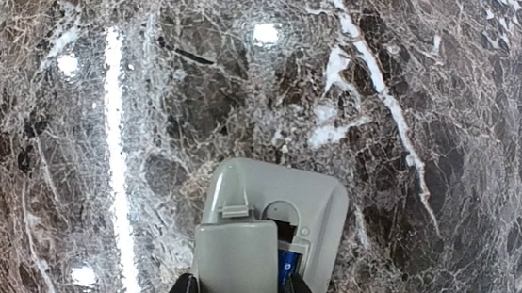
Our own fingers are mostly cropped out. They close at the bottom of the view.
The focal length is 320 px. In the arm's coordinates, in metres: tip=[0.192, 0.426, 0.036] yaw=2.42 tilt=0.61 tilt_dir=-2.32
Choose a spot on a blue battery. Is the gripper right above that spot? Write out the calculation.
Blue battery: pixel (287, 259)
Going straight down, the gripper lands at: (241, 288)
Error right in the picture ≈ 0.015 m
Error up in the picture ≈ 0.010 m
Picture right, in the arm's axes = (cos(yaw), sin(yaw)) = (cos(2.42), sin(2.42)) = (-0.751, 0.661)
Picture up, in the arm's axes = (-sin(yaw), cos(yaw)) = (-0.661, -0.751)
Move = error right · picture right + error up · picture up = 0.015 · (-0.751, 0.661) + 0.010 · (-0.661, -0.751) = (-0.018, 0.002) m
New position = tip + move = (0.192, 0.426) + (-0.018, 0.002) = (0.174, 0.428) m
Distance to move = √((-0.018)² + 0.002²) = 0.018 m
Lined up (within 0.02 m)? 0.018 < 0.02, so yes
